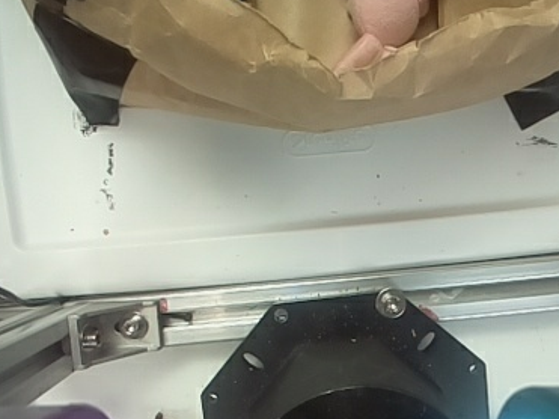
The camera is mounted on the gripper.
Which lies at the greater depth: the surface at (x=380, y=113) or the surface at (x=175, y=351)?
The surface at (x=175, y=351), it's more distant.
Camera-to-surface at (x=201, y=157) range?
It's 0.285 m away.
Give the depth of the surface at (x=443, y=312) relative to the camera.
0.270 m or so.
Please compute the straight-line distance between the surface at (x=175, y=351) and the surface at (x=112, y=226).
Around 0.085 m.
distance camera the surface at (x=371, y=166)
It's roughly 0.278 m from the lens.
